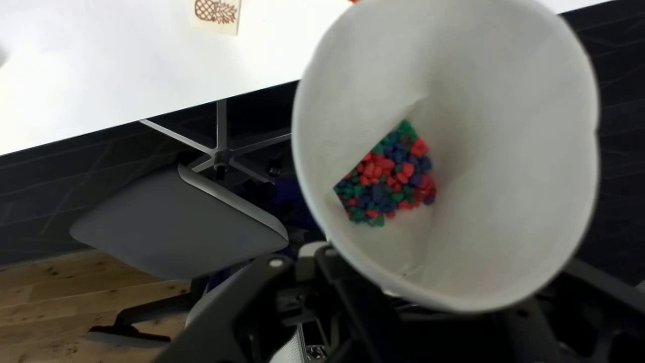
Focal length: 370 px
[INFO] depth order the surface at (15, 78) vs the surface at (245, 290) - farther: The surface at (15, 78)
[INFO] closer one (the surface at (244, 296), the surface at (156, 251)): The surface at (244, 296)
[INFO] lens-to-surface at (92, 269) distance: 201 cm
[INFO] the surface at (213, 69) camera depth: 29 cm
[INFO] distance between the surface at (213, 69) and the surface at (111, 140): 138 cm
